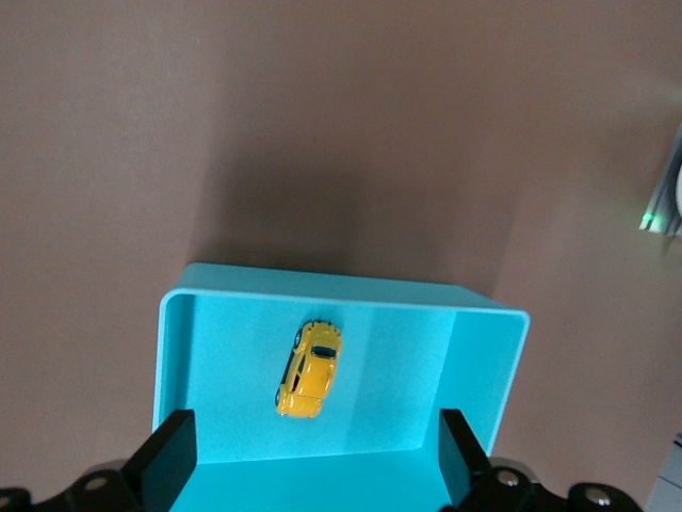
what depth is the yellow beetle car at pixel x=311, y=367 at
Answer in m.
Relative to the camera, the yellow beetle car at pixel x=311, y=367 sits at a depth of 0.402 meters.
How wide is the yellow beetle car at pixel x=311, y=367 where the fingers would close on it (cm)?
The width of the yellow beetle car at pixel x=311, y=367 is 4.9 centimeters.
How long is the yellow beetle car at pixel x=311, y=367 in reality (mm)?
The longest measurement of the yellow beetle car at pixel x=311, y=367 is around 103 millimeters.
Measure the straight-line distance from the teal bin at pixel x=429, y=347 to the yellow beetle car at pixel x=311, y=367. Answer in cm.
The teal bin at pixel x=429, y=347 and the yellow beetle car at pixel x=311, y=367 are 15.6 centimeters apart.
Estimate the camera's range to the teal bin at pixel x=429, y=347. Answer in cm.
The teal bin at pixel x=429, y=347 appears at a camera distance of 48.5 centimeters.
